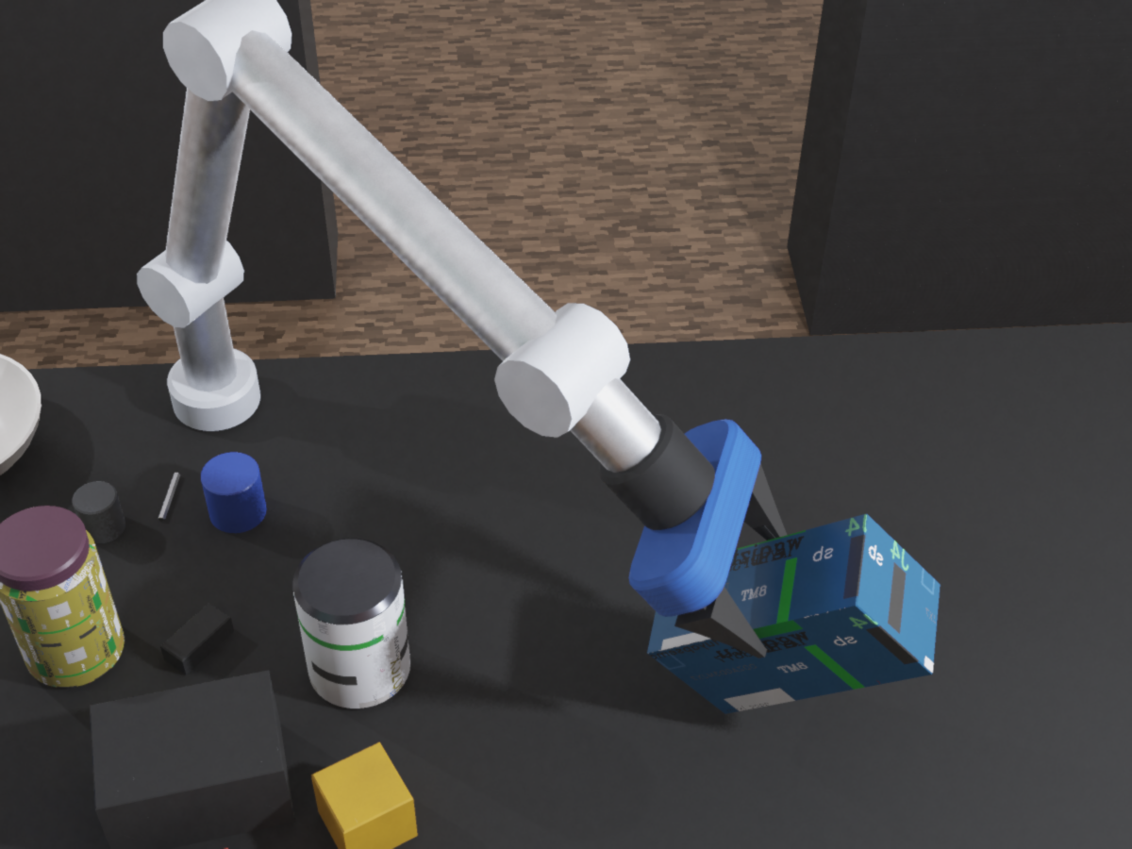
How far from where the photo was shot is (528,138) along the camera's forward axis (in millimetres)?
2919

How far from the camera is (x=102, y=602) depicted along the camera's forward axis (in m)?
1.111

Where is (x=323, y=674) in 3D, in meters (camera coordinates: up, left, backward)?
(-0.175, 0.170, -1.109)

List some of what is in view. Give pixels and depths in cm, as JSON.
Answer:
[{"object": "can", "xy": [353, 623], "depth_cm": 105.8}, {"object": "jar", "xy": [58, 597], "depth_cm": 106.8}]

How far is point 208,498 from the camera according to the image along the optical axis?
48.17 inches

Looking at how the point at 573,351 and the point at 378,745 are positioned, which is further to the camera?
the point at 378,745

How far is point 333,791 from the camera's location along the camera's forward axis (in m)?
1.033

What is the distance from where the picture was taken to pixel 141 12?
2197 mm

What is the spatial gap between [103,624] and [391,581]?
0.215 m

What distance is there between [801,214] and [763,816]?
1641mm

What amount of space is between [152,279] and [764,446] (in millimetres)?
510

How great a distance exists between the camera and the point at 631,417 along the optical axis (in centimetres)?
94.5

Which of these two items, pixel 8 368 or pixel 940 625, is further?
pixel 8 368

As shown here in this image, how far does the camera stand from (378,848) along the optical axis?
1050 mm

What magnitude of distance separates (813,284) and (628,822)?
5.123 ft

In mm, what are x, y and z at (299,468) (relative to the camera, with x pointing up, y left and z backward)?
(-36, 218, -1293)

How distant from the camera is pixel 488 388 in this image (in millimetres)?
1359

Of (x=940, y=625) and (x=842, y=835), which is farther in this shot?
(x=940, y=625)
